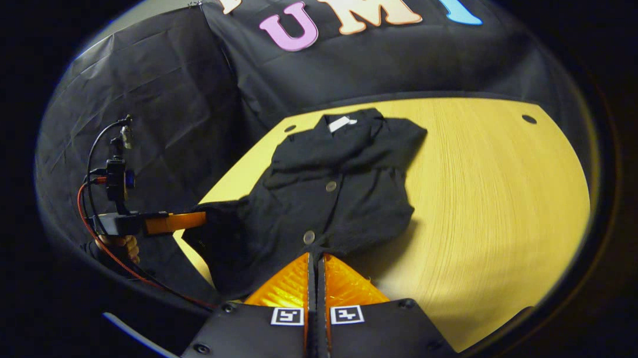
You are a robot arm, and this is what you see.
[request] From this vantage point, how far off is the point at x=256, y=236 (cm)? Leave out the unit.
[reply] 32.1
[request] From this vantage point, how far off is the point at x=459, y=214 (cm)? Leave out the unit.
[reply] 23.2
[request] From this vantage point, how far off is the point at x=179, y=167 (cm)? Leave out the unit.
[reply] 74.5
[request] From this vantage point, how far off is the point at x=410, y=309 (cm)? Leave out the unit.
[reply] 5.9
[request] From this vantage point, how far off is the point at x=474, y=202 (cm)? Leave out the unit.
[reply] 23.2
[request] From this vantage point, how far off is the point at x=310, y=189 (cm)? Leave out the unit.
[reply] 37.6
